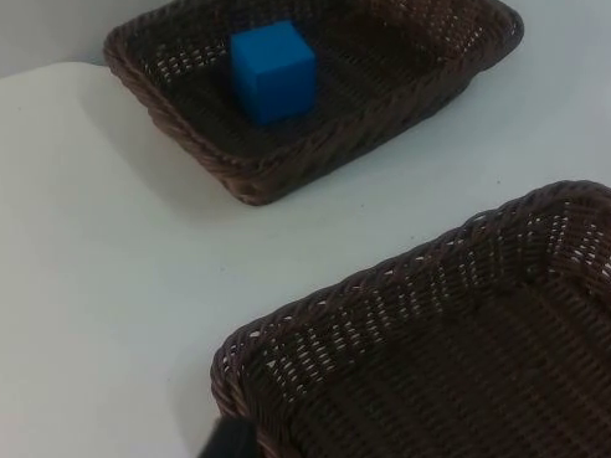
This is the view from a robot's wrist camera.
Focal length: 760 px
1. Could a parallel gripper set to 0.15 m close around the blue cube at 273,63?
yes
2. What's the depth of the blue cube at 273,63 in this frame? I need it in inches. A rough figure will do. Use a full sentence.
The distance from the camera to the blue cube at 273,63 is 22 in.
